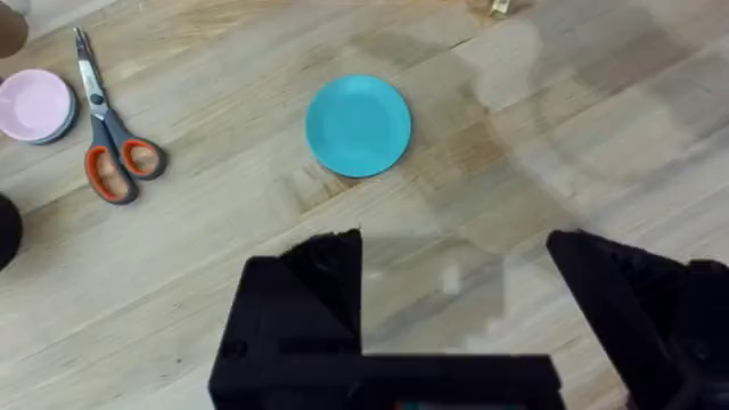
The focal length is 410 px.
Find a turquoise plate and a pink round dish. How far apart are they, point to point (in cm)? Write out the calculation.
Turquoise plate: pixel (359, 125), depth ≈ 45.5 cm
Pink round dish: pixel (33, 105), depth ≈ 44.8 cm
Difference in the image plane ≈ 35.3 cm
Depth difference = 45.5 - 44.8 = 0.7 cm
Straight-line distance = √(difference in the image plane² + depth difference²) = √(35.3² + 0.7²) = 35.3 cm
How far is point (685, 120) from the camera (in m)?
0.46
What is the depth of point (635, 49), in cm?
47.6
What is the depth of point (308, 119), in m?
0.45
